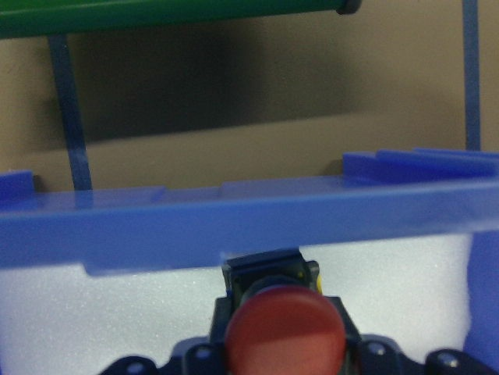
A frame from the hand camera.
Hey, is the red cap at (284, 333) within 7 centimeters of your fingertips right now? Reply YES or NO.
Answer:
YES.
